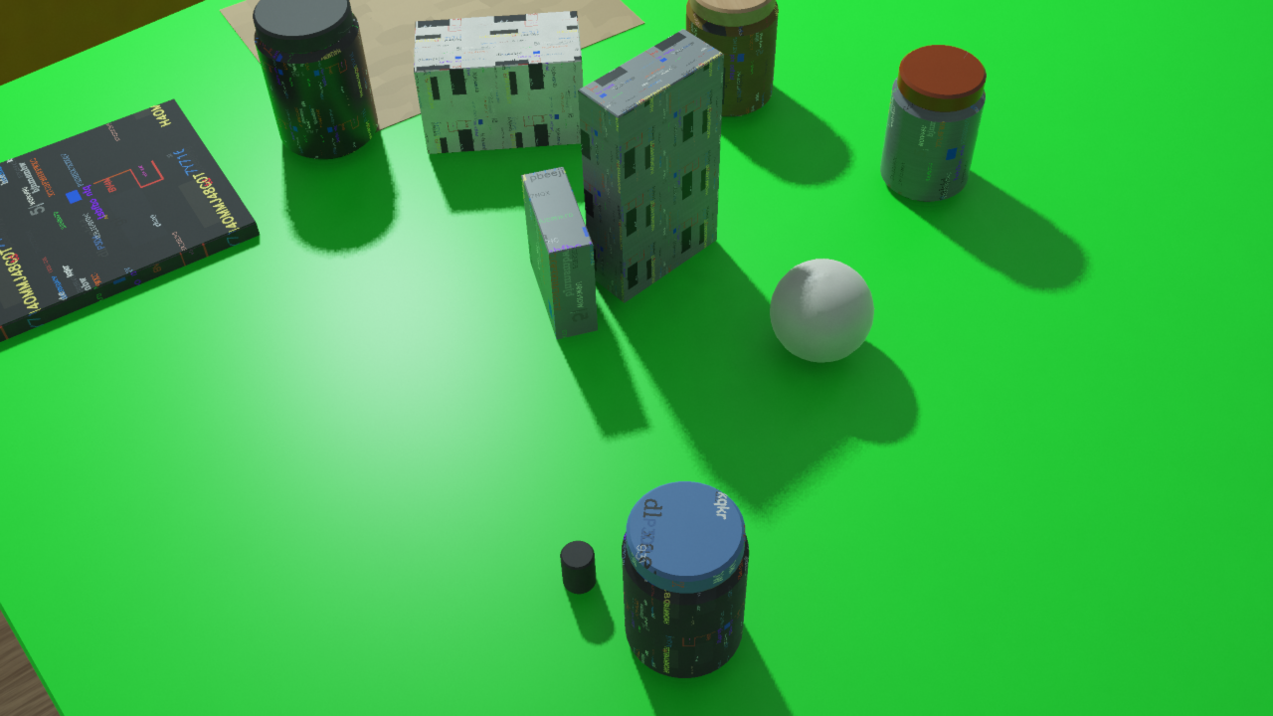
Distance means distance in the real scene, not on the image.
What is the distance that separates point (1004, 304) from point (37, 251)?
670mm

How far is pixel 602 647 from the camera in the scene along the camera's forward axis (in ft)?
2.56

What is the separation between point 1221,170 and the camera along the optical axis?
1.03 m

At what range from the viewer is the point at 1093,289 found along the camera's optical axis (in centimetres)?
95.3

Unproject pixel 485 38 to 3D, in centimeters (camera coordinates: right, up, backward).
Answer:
(-11.0, 23.3, -101.8)

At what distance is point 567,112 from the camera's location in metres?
1.03

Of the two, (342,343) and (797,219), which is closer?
(342,343)

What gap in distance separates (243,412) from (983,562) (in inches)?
18.47

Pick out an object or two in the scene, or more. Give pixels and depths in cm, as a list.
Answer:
- cylinder (578, 567): 78.3 cm
- jar (684, 579): 69.1 cm

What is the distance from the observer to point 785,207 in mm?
1011

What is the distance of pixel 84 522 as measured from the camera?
84.1 cm

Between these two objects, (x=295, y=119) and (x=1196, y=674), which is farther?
(x=295, y=119)

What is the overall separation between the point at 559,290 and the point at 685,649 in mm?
264

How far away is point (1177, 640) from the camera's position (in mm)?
778

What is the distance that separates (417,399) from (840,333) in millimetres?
274

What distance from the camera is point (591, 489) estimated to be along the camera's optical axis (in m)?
0.85

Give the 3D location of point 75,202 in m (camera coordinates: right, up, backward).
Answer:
(-0.405, 0.112, -1.008)

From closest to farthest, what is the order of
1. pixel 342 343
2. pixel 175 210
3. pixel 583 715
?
1. pixel 583 715
2. pixel 342 343
3. pixel 175 210
